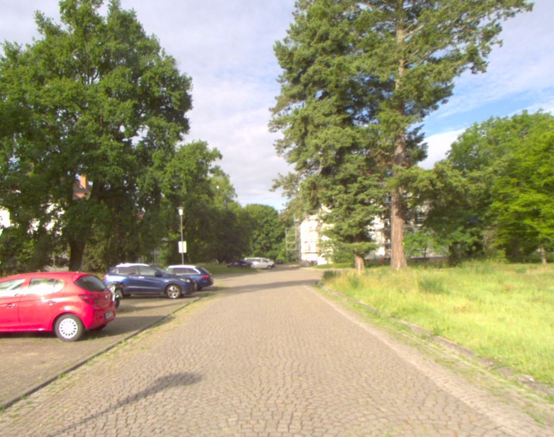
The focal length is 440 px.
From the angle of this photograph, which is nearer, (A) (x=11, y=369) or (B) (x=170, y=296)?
(A) (x=11, y=369)

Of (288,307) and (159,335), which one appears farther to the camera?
(288,307)

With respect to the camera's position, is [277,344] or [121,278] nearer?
[277,344]

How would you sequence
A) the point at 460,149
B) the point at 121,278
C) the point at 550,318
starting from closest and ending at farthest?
the point at 550,318 < the point at 121,278 < the point at 460,149

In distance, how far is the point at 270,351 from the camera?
7.83 metres

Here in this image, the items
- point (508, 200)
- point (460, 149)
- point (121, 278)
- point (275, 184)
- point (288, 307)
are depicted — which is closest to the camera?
point (288, 307)

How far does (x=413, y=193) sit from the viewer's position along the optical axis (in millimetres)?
29806

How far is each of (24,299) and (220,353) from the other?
182 inches

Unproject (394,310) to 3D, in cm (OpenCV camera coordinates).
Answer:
(318, 256, 1209)

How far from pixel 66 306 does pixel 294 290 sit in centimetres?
1575

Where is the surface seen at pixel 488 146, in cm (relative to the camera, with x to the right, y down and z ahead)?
(2339, -782, 5204)

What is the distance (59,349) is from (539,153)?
38563mm

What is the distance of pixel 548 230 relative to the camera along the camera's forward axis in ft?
111

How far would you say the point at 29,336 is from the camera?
883 centimetres

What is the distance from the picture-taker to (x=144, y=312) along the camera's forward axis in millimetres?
14751

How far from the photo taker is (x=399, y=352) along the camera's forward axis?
778 centimetres

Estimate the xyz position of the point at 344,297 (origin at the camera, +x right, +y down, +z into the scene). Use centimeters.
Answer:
(269, 330, 1821)

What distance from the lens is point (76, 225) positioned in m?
35.5

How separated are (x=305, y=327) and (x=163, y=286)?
10.2m

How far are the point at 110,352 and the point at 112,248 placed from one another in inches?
2015

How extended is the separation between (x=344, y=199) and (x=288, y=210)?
6964mm

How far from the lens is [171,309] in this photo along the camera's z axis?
15663mm

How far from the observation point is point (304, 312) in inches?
542
